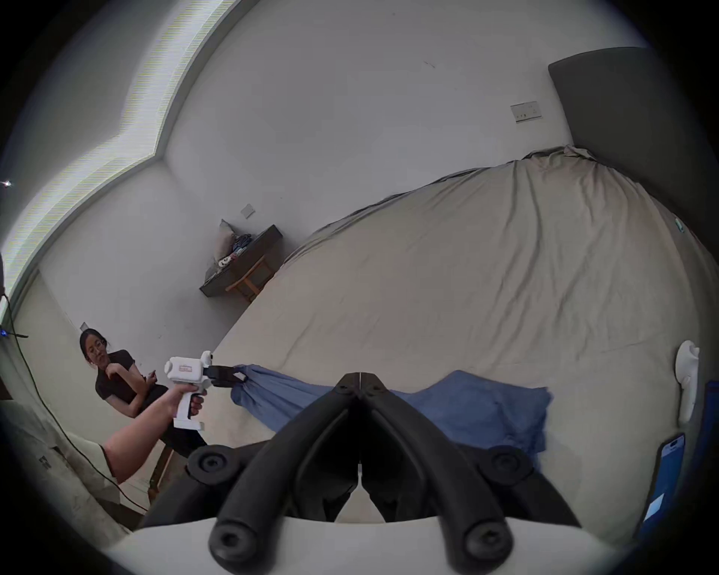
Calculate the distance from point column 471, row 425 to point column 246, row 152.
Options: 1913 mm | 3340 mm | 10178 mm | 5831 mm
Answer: 1913 mm
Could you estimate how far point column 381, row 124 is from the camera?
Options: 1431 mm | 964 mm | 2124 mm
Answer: 964 mm
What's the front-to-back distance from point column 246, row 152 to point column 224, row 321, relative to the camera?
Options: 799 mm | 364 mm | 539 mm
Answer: 799 mm
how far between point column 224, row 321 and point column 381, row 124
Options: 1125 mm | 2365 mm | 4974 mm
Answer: 2365 mm
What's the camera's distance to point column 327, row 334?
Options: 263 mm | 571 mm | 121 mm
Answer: 571 mm
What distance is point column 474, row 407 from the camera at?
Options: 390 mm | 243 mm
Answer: 243 mm
